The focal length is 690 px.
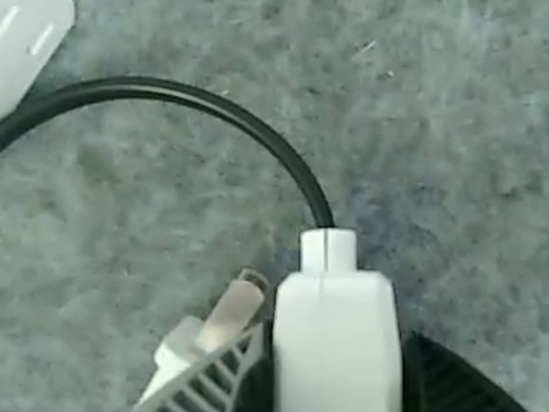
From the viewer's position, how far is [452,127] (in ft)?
0.447

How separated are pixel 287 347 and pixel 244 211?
0.036m

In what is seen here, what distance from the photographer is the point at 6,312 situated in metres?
0.150

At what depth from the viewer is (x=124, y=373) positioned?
146mm

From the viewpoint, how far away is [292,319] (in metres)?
0.117

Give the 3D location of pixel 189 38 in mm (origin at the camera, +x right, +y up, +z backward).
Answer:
(-17, 34, -144)

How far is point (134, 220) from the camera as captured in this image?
5.74 inches

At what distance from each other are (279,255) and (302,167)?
0.062ft

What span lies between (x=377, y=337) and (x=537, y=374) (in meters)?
0.043

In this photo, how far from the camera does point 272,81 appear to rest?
0.141m

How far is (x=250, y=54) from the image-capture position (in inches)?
5.59

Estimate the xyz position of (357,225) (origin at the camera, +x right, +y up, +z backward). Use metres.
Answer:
(0.017, -0.004, -0.139)

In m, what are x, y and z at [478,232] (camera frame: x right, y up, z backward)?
(0.041, -0.005, -0.135)

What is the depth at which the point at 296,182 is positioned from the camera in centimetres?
13.9

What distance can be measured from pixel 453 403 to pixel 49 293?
8.8 centimetres

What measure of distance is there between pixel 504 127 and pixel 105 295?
88mm

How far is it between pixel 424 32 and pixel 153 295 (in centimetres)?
7.7

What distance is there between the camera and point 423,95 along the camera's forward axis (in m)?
0.137
